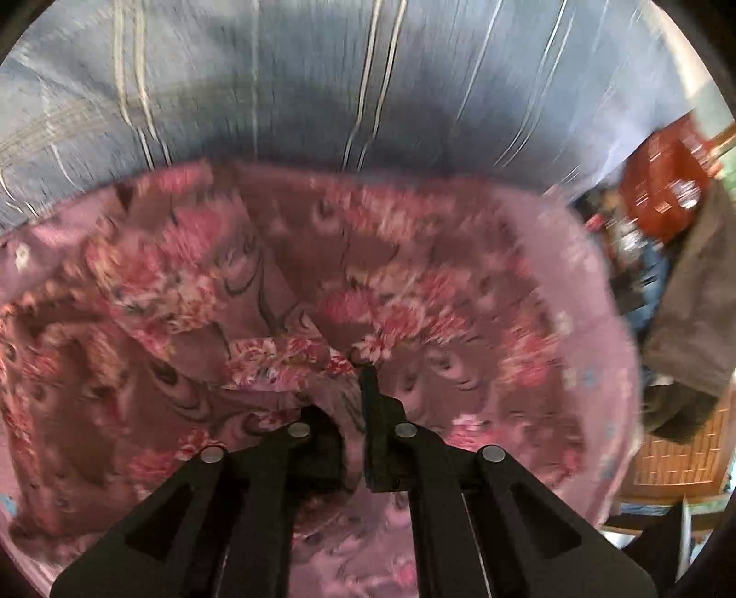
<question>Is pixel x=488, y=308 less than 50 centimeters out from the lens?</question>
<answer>yep</answer>
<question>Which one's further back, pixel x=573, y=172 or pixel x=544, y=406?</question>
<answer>pixel x=573, y=172</answer>
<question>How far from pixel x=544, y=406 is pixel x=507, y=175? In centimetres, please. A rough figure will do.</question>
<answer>approximately 22 centimeters</answer>
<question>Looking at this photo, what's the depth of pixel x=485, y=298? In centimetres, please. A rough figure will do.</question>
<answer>approximately 19 centimeters</answer>
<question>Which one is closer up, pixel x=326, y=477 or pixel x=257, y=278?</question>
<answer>pixel x=326, y=477</answer>
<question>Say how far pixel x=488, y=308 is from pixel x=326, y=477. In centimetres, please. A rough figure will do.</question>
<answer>approximately 16 centimeters</answer>
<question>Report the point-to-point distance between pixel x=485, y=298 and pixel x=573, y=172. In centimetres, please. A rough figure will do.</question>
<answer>approximately 25 centimeters</answer>
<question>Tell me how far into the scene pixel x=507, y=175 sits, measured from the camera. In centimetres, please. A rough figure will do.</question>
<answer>approximately 24 centimeters</answer>
